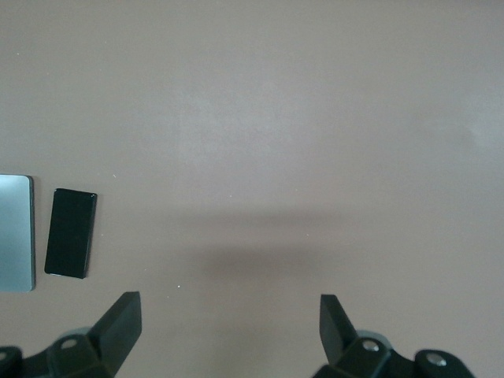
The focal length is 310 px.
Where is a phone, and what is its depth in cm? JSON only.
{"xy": [72, 218], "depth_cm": 54.0}
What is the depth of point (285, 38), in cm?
53.6
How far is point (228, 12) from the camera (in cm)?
52.9
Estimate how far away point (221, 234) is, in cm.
56.2
